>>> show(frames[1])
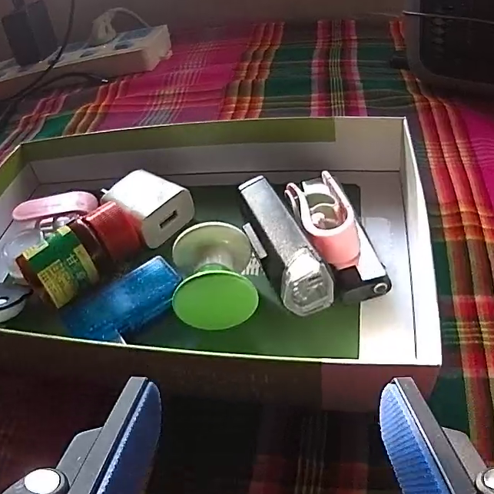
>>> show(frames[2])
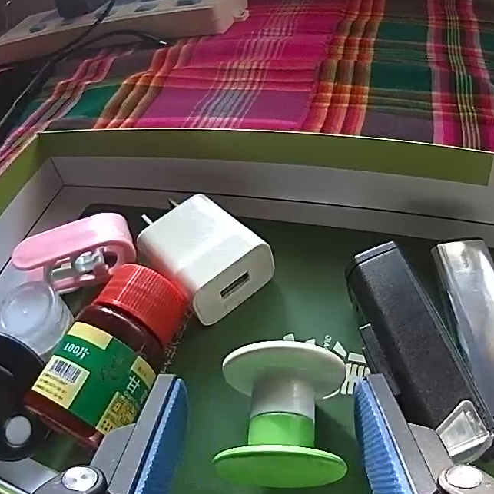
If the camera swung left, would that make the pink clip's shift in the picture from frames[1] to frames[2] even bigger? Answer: no
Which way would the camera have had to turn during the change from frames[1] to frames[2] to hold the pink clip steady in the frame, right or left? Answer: left
